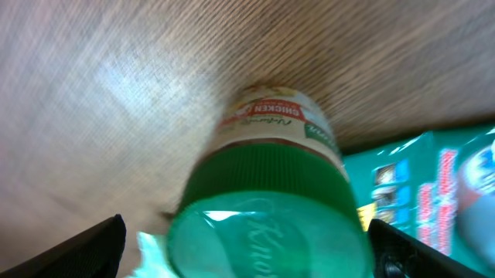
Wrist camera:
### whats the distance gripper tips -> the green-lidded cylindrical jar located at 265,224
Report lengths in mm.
31 mm

